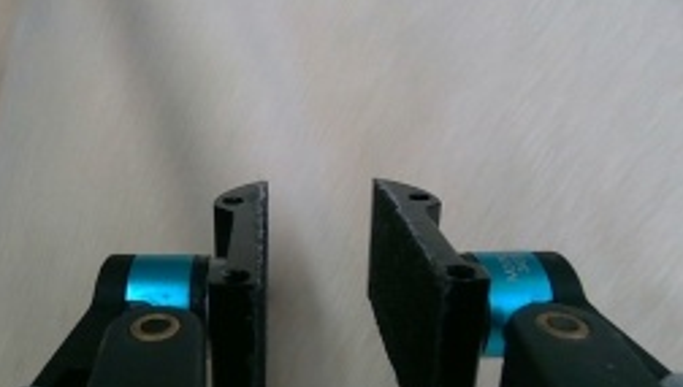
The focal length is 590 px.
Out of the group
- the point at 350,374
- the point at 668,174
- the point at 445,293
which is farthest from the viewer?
the point at 668,174

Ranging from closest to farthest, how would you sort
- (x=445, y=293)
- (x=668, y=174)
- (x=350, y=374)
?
(x=445, y=293) < (x=350, y=374) < (x=668, y=174)

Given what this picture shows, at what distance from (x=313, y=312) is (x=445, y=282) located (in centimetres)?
7.9

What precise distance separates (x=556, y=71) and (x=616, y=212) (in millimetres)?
45

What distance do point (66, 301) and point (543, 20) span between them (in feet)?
0.538

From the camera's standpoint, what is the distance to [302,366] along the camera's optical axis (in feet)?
0.483

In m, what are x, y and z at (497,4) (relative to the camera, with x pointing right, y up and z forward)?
(0.048, 0.060, 0.195)

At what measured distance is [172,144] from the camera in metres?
0.171

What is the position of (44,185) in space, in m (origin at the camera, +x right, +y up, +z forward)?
(-0.089, 0.003, 0.167)

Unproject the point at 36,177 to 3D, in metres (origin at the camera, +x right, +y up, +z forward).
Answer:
(-0.092, 0.005, 0.168)

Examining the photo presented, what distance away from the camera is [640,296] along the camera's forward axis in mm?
158

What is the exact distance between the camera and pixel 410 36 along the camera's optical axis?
0.192 meters

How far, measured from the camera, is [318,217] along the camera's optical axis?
0.163m

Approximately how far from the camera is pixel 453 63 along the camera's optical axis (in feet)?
0.616

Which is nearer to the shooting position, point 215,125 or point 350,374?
point 350,374

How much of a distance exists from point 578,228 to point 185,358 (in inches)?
5.08

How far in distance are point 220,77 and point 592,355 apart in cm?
13.7

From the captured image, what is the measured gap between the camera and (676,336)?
15.3 centimetres

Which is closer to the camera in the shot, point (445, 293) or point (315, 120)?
point (445, 293)

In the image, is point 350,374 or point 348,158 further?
point 348,158

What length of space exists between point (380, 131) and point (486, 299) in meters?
0.103

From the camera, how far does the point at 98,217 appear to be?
16.3 centimetres

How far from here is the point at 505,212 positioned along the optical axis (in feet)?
0.543
